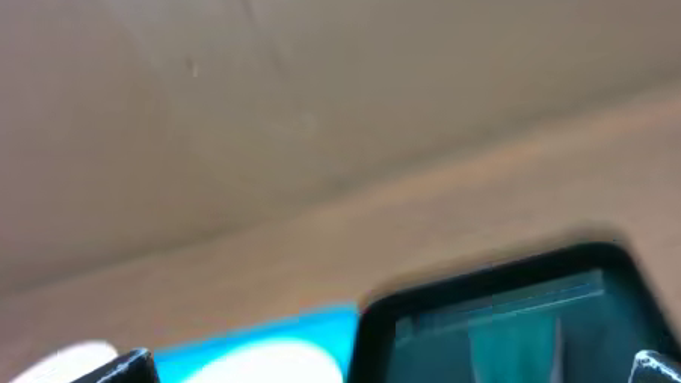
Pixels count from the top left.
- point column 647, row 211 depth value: 364 mm.
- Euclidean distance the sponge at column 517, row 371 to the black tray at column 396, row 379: 83 mm.
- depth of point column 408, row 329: 365 mm.
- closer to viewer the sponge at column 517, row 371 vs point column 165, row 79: The sponge at column 517, row 371.
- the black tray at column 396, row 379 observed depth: 332 mm.
